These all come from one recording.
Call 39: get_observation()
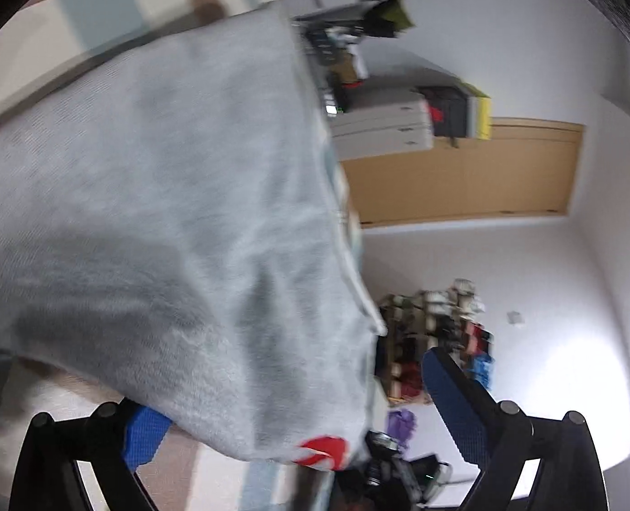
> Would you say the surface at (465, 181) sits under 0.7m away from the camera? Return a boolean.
false
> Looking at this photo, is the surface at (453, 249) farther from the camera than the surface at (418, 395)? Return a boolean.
true
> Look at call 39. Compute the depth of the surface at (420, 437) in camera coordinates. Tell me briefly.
The depth is 1.2m.
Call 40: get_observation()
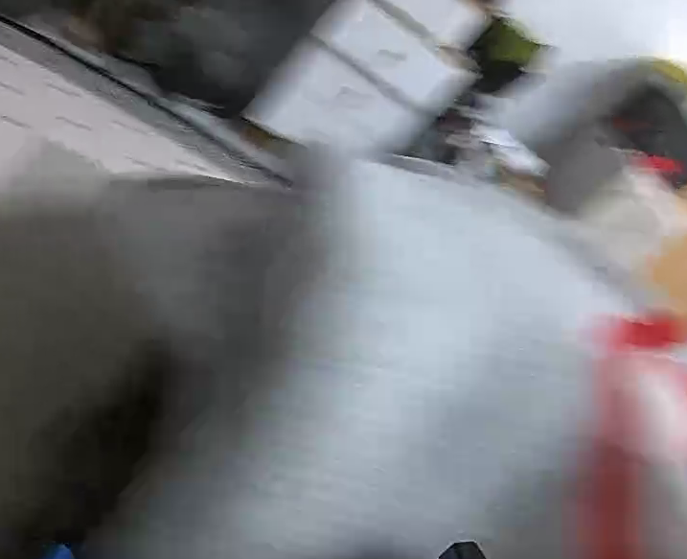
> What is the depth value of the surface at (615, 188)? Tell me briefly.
Its depth is about 1.3m.
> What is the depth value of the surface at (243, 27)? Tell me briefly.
1.1m or so.
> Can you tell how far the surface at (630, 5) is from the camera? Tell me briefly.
Close to 1.4m.
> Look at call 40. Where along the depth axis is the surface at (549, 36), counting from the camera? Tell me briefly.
About 1.5m.
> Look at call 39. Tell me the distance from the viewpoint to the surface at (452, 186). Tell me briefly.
Looks like 1.7m.
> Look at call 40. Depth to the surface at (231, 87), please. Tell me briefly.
The camera is 1.2m from the surface at (231, 87).
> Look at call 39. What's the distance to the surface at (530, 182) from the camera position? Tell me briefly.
Somewhere near 1.4m.
